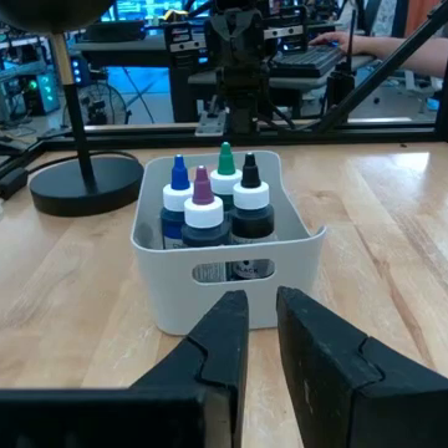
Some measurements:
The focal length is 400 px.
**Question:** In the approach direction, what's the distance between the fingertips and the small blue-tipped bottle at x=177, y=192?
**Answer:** roughly 0.196 metres

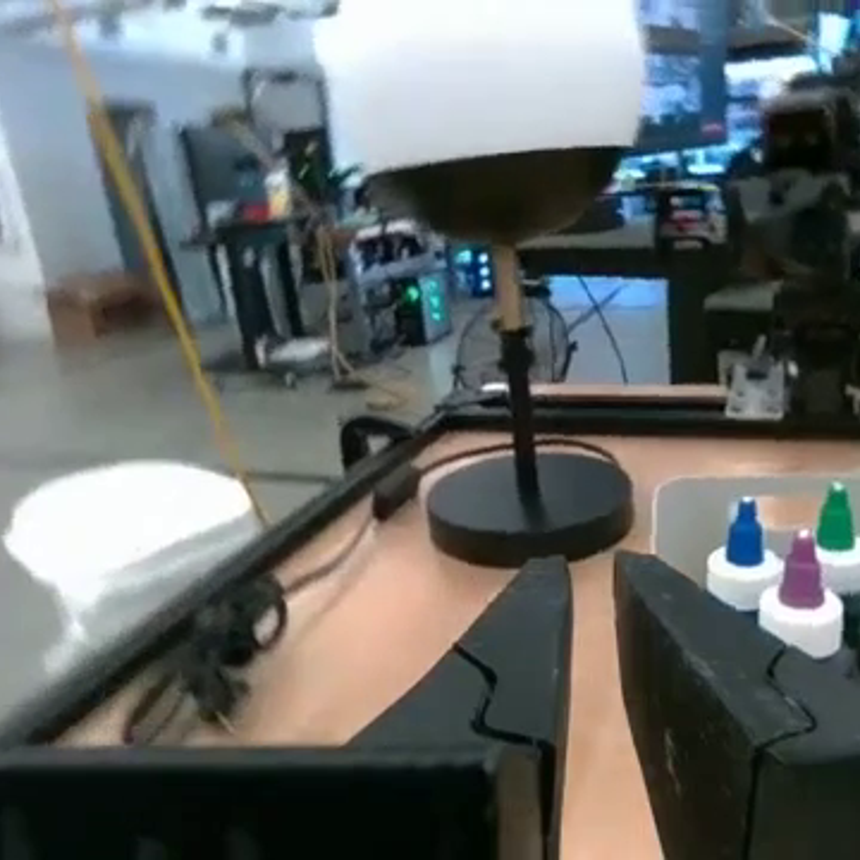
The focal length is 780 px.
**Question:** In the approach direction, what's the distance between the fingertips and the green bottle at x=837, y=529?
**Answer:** roughly 0.173 metres

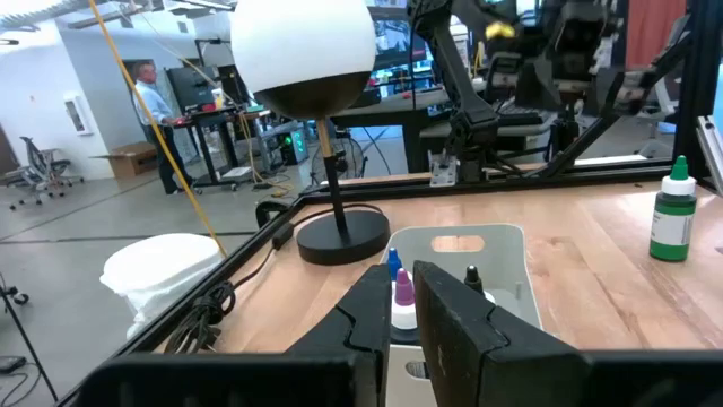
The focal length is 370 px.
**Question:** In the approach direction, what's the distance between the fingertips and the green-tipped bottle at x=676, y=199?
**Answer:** roughly 0.278 metres

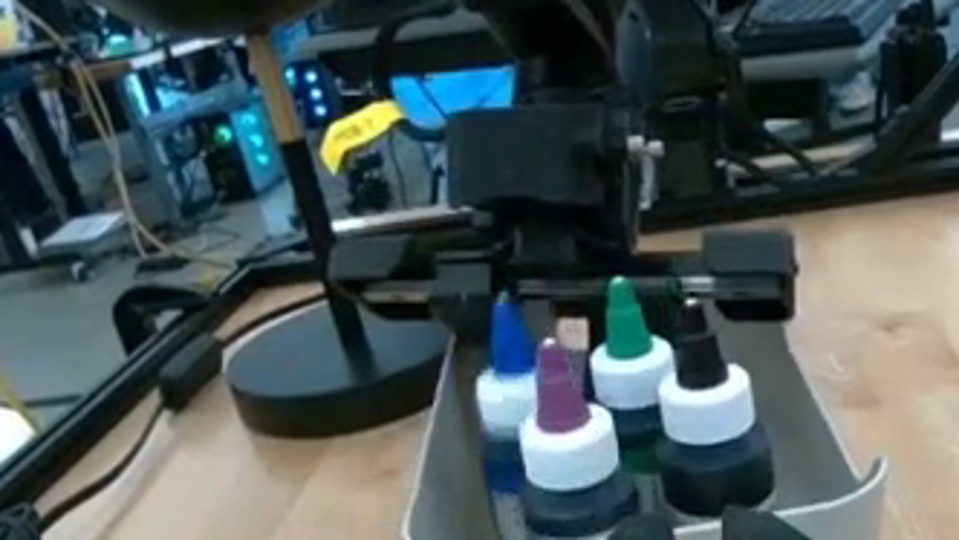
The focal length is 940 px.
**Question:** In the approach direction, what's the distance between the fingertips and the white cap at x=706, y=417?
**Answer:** roughly 0.153 metres

